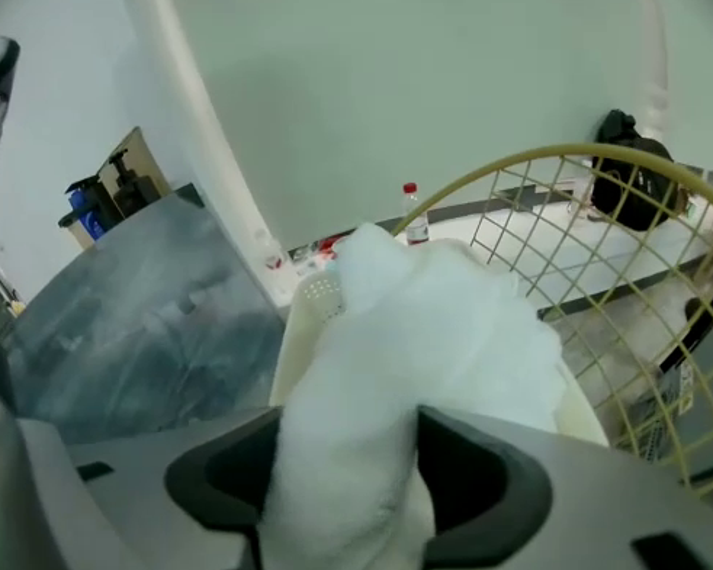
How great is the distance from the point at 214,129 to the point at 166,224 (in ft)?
1.029

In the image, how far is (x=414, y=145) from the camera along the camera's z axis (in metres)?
0.572

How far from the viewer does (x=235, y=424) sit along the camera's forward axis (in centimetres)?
6.1

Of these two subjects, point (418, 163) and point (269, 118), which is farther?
point (418, 163)

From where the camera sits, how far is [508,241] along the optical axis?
620 mm

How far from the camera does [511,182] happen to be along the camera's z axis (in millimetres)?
638

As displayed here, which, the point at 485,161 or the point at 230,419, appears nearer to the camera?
the point at 230,419

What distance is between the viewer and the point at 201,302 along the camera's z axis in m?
0.397

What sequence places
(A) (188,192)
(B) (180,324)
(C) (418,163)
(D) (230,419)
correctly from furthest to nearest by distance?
(C) (418,163) → (A) (188,192) → (B) (180,324) → (D) (230,419)

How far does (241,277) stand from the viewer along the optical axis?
1.752 feet

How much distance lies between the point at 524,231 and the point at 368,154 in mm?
565

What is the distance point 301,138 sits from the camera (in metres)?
0.532

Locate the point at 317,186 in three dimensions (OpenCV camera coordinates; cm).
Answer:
(-11.2, -28.8, 60.6)

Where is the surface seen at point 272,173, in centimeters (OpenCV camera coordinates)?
(-23.5, -32.0, 56.5)

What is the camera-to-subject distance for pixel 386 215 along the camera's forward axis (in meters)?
0.685

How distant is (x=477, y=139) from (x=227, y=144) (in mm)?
720

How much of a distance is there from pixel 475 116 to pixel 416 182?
0.899 feet

